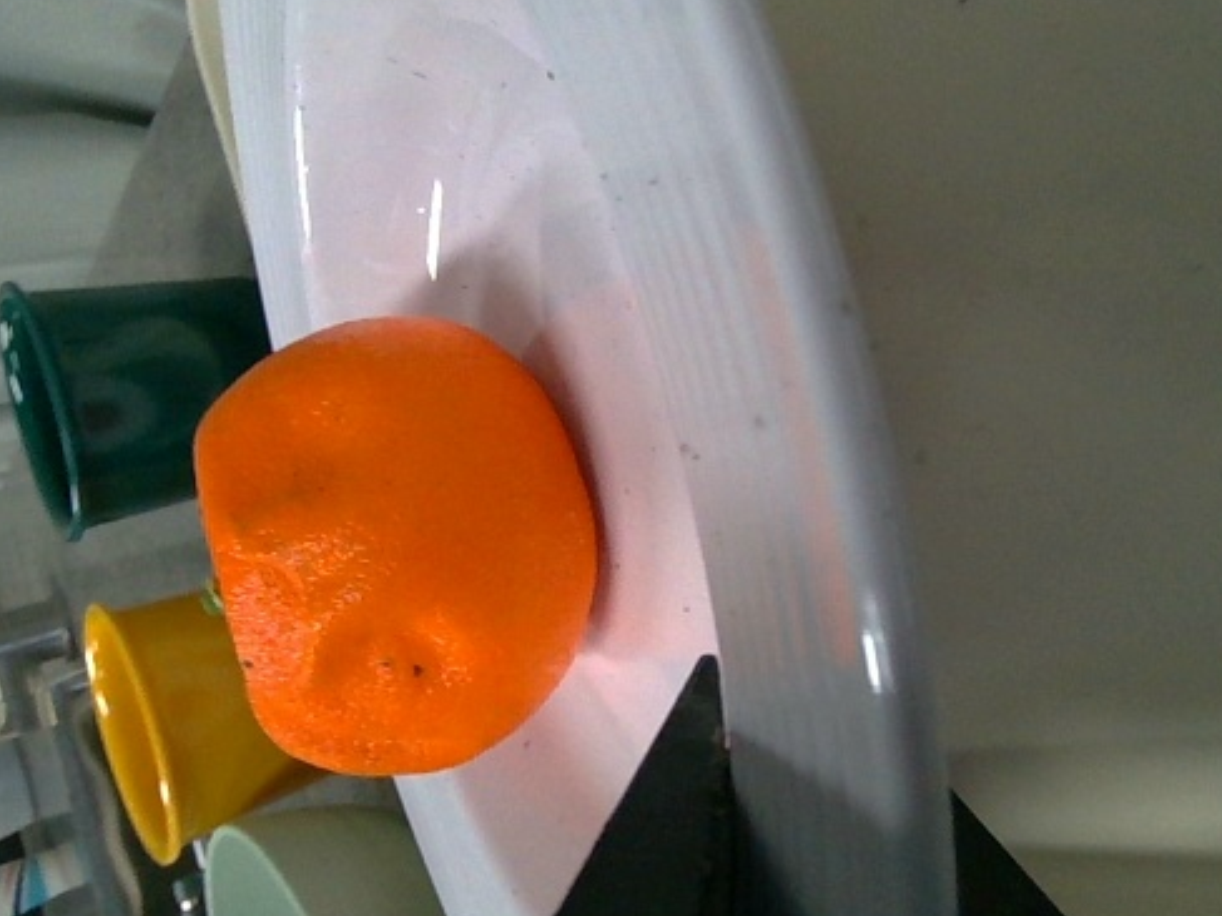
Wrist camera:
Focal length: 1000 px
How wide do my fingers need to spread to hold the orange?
Roughly 5.5 cm.

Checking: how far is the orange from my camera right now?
Roughly 14.0 cm.

